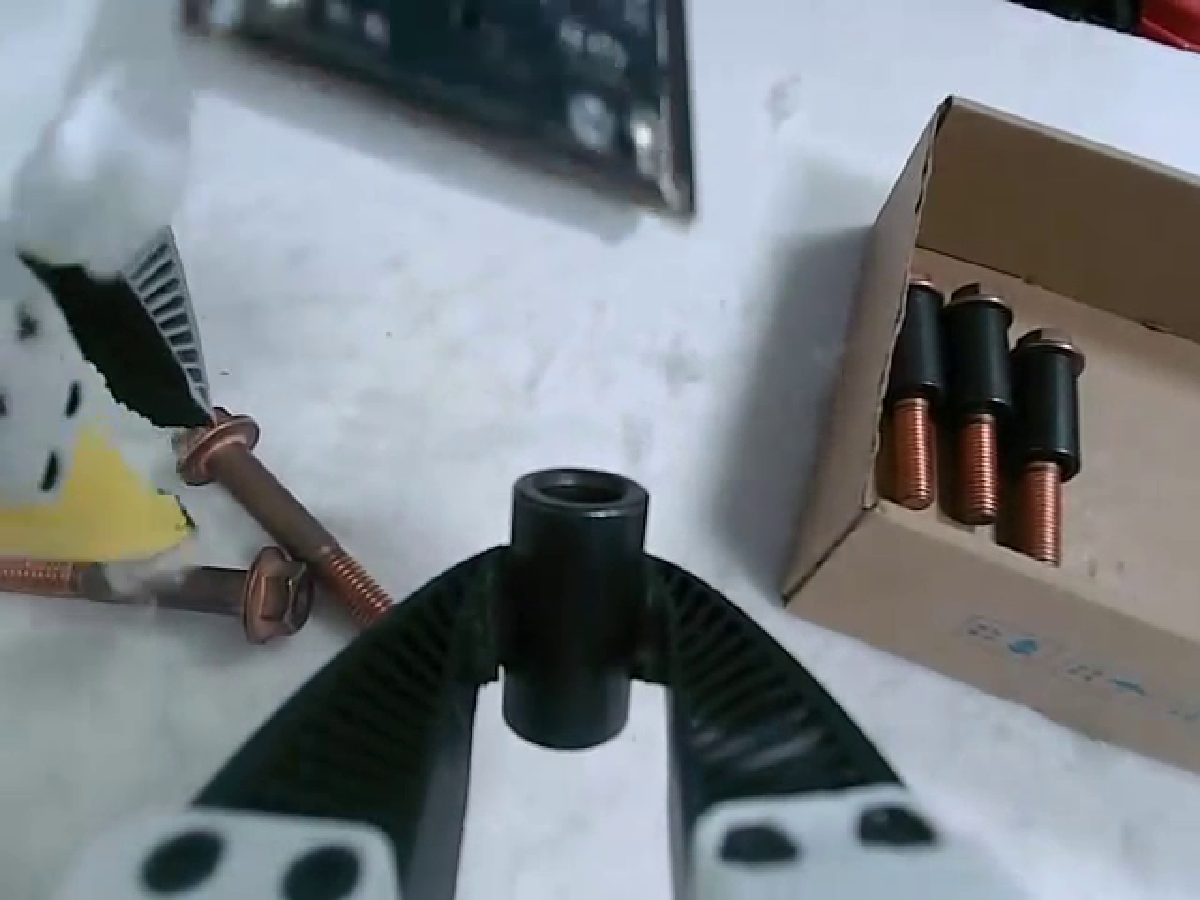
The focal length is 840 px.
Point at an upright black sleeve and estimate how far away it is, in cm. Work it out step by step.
Pixel: (580, 544)
Opposite edges: (581, 469), (581, 749)
Size in the image = 749 − 469 = 280 px
Actual size ≈ 4.3 cm
Distance from the camera = focal length × actual size / size in the image = 840 × 4.3 / 280 = 12.9 cm
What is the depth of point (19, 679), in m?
0.17
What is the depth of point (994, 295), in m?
0.24
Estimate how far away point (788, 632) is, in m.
0.20
